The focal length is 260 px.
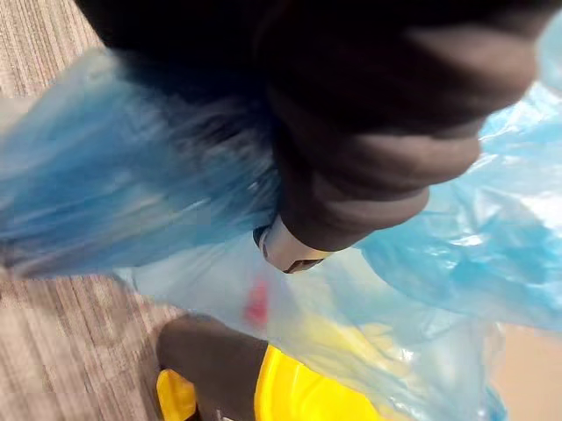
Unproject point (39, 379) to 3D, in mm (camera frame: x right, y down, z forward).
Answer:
(-410, 266, 434)

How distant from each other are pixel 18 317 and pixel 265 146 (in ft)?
1.90

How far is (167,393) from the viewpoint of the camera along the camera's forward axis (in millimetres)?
522

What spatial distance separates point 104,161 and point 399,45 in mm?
82

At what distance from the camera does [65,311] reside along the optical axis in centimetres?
46.9

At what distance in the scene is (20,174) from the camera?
80 mm

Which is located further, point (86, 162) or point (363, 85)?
point (86, 162)

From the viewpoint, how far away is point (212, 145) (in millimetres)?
84

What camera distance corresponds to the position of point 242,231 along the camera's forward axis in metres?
0.10

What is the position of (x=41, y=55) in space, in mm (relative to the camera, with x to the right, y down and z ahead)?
(-452, -297, 483)

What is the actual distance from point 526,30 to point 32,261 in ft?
0.48

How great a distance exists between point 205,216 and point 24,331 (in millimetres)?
556

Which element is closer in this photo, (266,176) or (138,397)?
(266,176)

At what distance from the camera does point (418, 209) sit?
0.252 feet

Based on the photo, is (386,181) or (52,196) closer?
(386,181)

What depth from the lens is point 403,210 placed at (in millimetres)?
74

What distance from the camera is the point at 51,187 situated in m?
0.08
